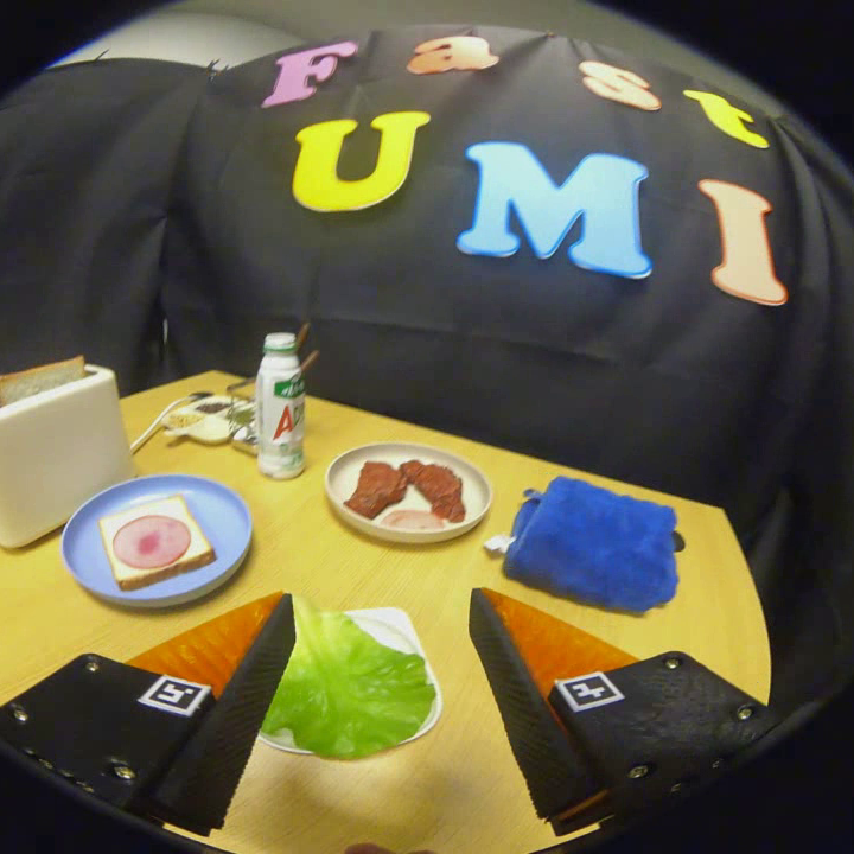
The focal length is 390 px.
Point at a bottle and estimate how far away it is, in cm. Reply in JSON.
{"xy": [279, 377], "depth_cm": 44.7}
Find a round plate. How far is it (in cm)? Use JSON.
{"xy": [395, 452], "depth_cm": 58.2}
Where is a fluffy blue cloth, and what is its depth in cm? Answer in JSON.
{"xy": [591, 549], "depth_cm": 33.0}
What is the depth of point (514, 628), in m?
0.108
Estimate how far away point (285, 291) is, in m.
0.779
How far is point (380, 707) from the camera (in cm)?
19.5
